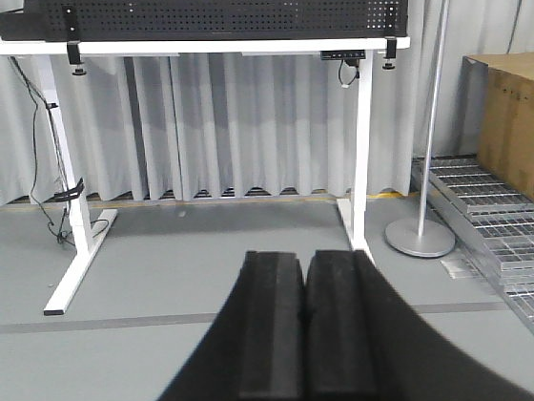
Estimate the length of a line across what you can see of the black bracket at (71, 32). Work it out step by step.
Actual span ≈ 18.0 cm
Endpoints: (68, 6), (78, 76)
Apparent span = √((78 - 68)² + (76 - 6)²) = 71 px
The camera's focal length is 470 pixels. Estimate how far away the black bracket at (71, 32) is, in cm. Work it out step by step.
Depth = focal length · actual span / apparent span = 470 · 18.0 / 71 = 119.2 cm
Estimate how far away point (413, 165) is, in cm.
228.1
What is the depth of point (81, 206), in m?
1.73
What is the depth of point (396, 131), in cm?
219.1
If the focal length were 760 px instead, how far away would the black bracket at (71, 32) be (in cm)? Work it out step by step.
Depth = focal length · actual span / apparent span = 760 · 18.0 / 71 = 192.7 cm
